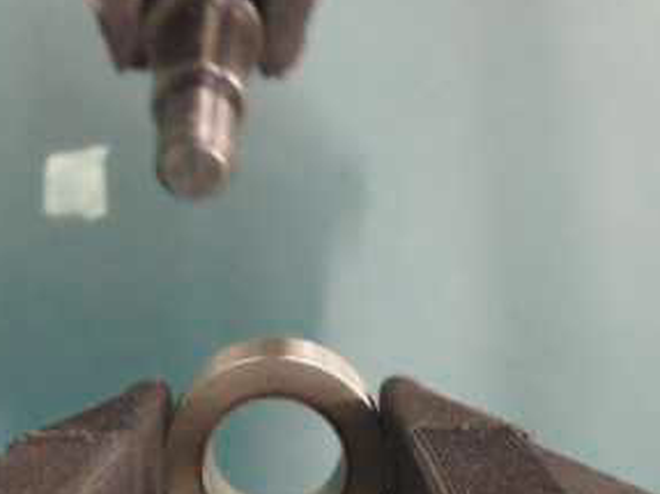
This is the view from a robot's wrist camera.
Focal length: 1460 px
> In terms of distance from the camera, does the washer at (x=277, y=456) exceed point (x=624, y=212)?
no
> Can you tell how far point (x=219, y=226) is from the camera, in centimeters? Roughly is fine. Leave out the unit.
29
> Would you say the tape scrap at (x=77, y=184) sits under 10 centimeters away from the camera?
no
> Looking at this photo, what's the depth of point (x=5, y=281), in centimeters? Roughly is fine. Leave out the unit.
27
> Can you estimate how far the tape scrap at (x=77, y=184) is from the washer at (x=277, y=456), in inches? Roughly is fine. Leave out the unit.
3
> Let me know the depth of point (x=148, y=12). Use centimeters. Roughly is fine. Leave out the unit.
17
